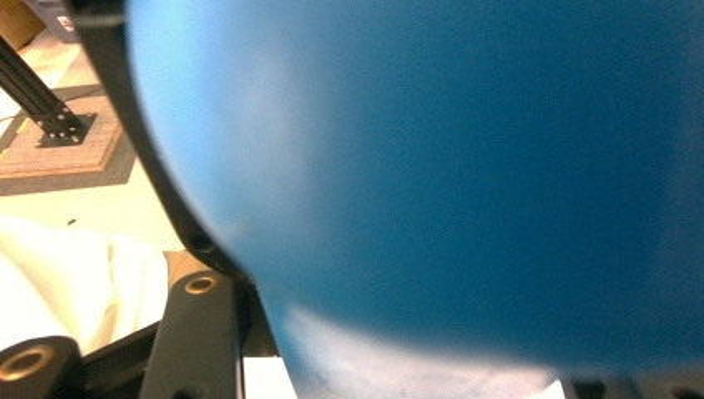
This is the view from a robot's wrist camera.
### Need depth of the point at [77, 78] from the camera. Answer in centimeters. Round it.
175cm

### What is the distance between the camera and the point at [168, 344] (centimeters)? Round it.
7cm

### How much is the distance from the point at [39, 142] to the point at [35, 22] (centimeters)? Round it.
103cm

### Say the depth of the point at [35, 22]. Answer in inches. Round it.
78in

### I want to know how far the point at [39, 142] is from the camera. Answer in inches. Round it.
57in

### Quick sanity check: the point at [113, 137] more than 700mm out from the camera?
yep

